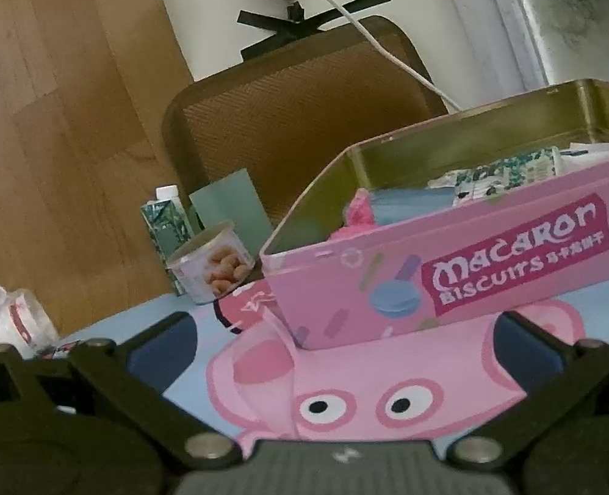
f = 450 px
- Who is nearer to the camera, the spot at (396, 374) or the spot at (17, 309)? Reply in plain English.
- I'd say the spot at (396, 374).
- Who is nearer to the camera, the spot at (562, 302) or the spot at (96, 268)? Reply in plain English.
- I'd say the spot at (562, 302).
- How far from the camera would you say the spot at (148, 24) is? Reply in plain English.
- I'd estimate 0.501 metres.
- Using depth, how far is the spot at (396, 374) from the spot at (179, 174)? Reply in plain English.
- Looks like 0.438 metres.
